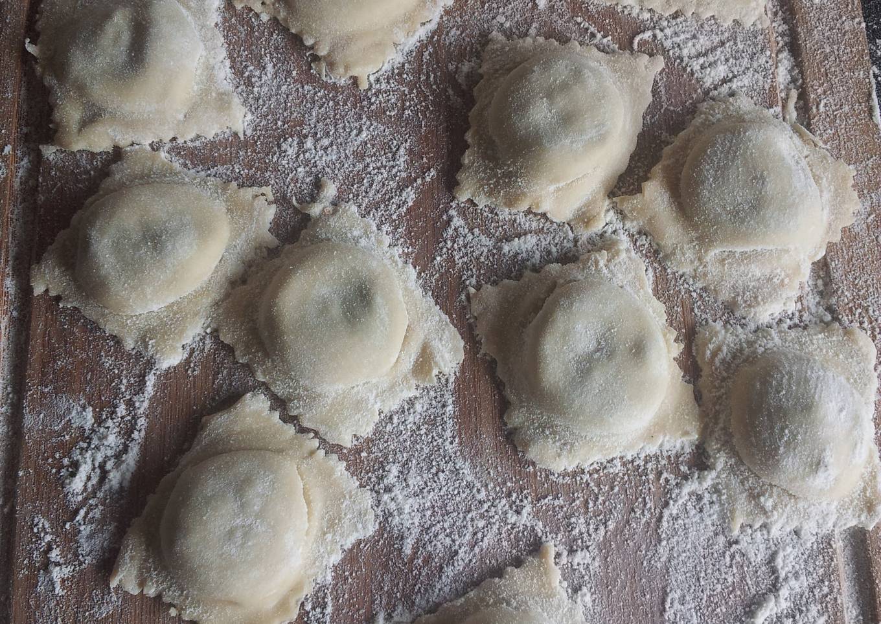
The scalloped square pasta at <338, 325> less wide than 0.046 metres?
no
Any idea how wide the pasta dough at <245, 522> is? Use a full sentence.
The width of the pasta dough at <245, 522> is 0.055 metres.
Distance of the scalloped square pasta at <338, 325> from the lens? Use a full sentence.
The camera is separated from the scalloped square pasta at <338, 325> by 0.262 metres.
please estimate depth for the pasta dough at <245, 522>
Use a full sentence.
The distance from the camera to the pasta dough at <245, 522> comes out to 0.251 metres.
